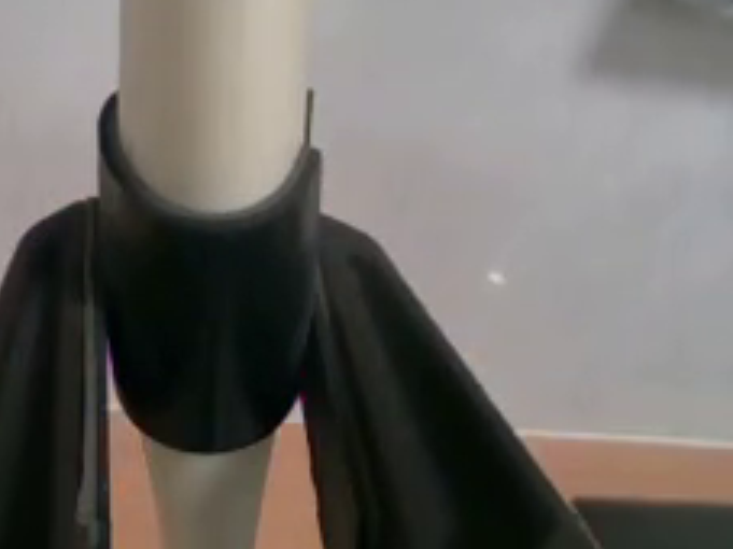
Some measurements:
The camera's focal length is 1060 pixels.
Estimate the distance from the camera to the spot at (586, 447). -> 914 millimetres
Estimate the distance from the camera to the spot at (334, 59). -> 653 millimetres
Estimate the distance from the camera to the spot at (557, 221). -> 792 millimetres
